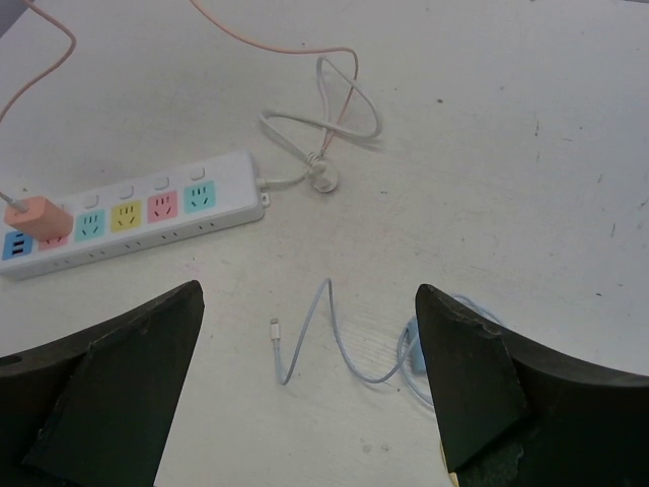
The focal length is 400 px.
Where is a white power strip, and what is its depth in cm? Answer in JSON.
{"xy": [210, 195], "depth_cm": 42.2}
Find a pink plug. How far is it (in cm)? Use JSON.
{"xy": [44, 222], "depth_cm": 40.0}
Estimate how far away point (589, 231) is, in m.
0.382
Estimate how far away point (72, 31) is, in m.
0.625
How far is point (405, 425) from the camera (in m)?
0.337
